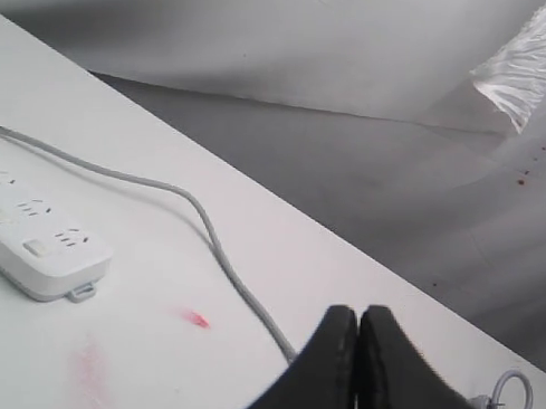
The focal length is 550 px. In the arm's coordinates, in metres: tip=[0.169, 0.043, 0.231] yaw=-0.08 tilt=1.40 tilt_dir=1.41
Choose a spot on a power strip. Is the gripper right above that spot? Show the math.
Power strip: pixel (40, 253)
Where the gripper would land: below the image
Error right in the image ≈ -0.137 m
Error up in the image ≈ 0.263 m
Image right, in the arm's axes = (cos(yaw), sin(yaw)) = (cos(-0.08), sin(-0.08)) = (0.997, -0.080)
Image up, in the arm's axes = (-sin(yaw), cos(yaw)) = (0.080, 0.997)
Move = error right × image right + error up × image up = -0.137 × (0.997, -0.080) + 0.263 × (0.080, 0.997) = (-0.116, 0.273) m
New position = tip + move = (0.169, 0.043) + (-0.116, 0.273) = (0.053, 0.316) m
Length of the move = √((-0.116)² + 0.273²) = 0.297 m
Lined up (within 0.02 m)? 0.297 ≥ 0.02, so no
